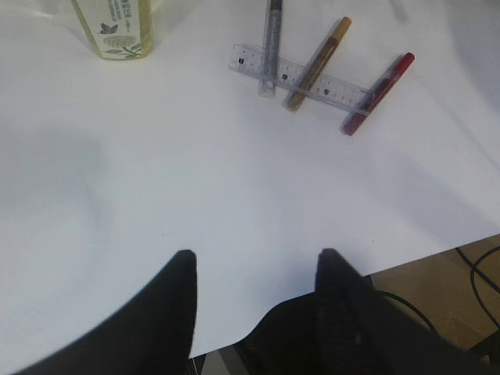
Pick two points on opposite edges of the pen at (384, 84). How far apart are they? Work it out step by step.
Physical size: about 12.7 cm
Edges: (345, 133), (410, 53)
Apparent size = sqrt((410 - 345)^2 + (133 - 53)^2) = 103 px
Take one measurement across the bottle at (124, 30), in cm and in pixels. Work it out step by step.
Physical size: about 5.7 cm
Edges: (84, 30), (151, 30)
Apparent size = 151 - 84 = 67 px
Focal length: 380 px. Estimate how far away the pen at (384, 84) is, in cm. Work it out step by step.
Depth = focal length * physical size / apparent size = 380 * 12.7 / 103 = 46.9 cm
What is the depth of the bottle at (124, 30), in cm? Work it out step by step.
Depth = focal length * physical size / apparent size = 380 * 5.7 / 67 = 32.3 cm
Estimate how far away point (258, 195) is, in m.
0.412
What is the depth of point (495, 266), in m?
1.149
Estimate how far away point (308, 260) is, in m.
0.418
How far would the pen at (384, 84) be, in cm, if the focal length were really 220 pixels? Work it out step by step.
Depth = focal length * physical size / apparent size = 220 * 12.7 / 103 = 27.1 cm
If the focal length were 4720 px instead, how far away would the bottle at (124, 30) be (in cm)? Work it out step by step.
Depth = focal length * physical size / apparent size = 4720 * 5.7 / 67 = 401.6 cm
